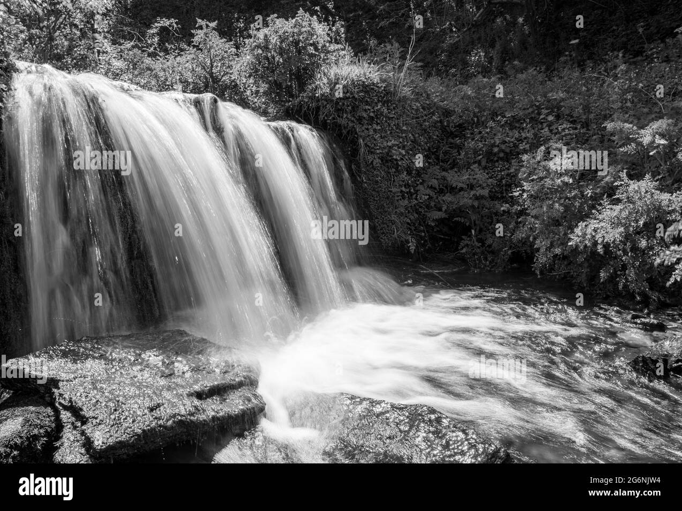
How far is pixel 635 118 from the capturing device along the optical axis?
7.43 meters

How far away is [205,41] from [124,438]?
9.90m

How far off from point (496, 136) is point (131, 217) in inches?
297

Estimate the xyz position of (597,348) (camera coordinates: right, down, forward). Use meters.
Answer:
(2.92, 1.06, 5.29)

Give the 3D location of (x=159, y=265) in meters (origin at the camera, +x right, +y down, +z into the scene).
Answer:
(-2.05, 0.11, 5.24)

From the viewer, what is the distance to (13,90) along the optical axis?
4.56 meters

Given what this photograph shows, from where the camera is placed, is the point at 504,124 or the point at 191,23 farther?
the point at 191,23

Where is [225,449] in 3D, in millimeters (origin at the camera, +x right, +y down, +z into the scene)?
(-747, 1260, 3013)

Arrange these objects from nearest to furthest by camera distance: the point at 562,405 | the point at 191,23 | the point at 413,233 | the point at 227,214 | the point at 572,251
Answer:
the point at 562,405 → the point at 227,214 → the point at 572,251 → the point at 413,233 → the point at 191,23

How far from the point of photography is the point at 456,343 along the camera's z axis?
18.2 feet

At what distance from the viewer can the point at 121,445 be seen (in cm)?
262

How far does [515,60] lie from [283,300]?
13032mm

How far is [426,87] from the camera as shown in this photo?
10.3m

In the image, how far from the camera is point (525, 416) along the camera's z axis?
12.5 ft

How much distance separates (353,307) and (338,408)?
3.60 metres

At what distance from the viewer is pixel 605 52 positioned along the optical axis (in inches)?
545

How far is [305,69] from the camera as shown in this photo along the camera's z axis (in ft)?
31.2

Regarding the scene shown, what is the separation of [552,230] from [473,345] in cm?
308

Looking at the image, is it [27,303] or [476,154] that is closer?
[27,303]

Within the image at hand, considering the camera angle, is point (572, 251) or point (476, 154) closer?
point (572, 251)

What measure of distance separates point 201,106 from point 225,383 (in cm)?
446

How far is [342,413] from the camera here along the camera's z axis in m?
3.37

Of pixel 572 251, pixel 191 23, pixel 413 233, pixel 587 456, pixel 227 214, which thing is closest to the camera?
pixel 587 456
